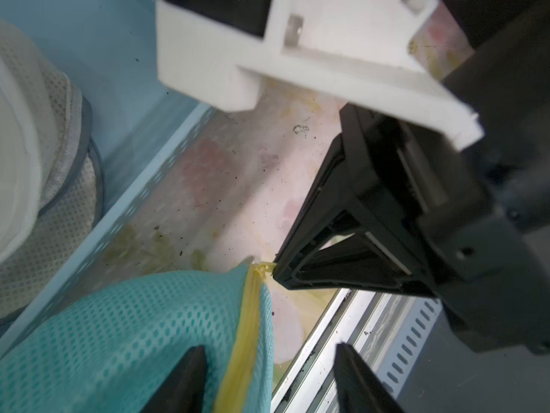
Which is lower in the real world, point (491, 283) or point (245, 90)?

point (245, 90)

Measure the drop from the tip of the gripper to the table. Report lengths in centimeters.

approx. 14.4 centimeters

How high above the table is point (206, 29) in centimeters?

approx. 17.3 centimeters

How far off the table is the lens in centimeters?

approx. 23.7 centimeters

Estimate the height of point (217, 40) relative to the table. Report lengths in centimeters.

approx. 17.2 centimeters

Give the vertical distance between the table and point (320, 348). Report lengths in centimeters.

approx. 0.0 centimeters

